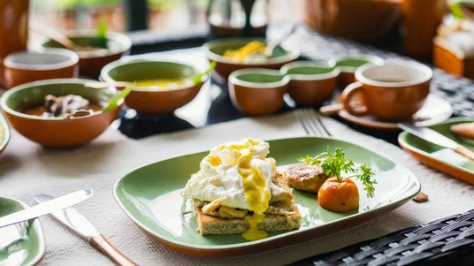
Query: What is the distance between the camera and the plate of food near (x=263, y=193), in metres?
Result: Approx. 0.836 m
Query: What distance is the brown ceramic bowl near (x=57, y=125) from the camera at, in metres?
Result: Approx. 0.990 m
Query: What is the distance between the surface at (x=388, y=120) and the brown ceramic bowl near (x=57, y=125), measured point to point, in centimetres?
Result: Approx. 36.5 cm
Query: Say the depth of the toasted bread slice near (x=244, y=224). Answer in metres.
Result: Approx. 0.830 m
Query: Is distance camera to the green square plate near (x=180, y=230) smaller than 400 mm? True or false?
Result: False
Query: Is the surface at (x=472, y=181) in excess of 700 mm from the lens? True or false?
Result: True
